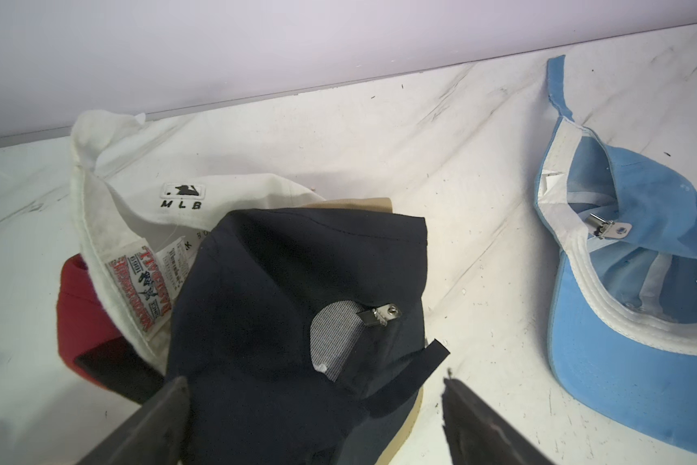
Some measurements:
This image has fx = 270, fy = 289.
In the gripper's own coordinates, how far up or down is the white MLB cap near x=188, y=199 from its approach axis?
up 0.022 m
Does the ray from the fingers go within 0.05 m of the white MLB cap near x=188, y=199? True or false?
false
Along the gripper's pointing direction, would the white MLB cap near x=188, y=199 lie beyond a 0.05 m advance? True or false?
true
